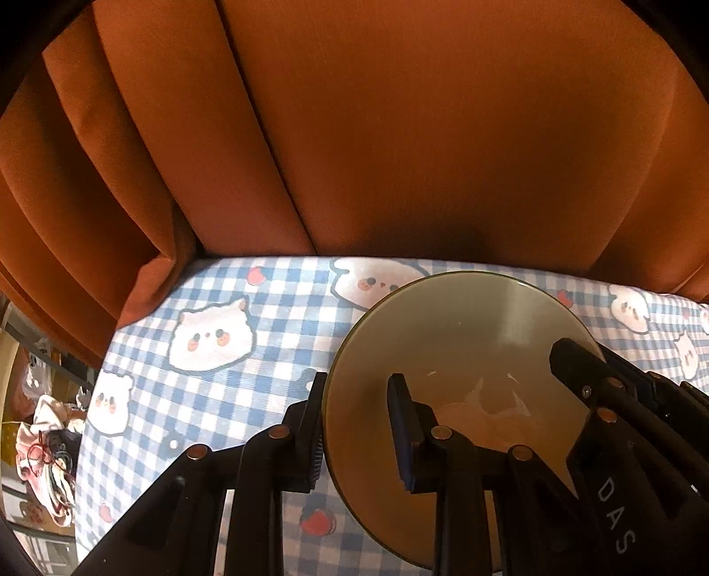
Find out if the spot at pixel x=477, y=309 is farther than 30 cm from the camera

no

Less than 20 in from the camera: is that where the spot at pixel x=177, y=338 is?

yes

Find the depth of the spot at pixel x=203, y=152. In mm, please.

155

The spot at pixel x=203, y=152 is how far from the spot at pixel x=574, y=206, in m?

0.319

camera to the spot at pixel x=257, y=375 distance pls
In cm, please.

21.6

